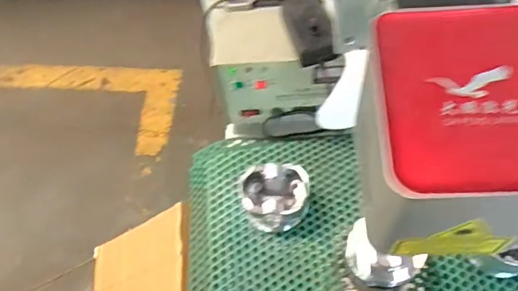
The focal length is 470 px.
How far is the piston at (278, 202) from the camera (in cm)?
61.2
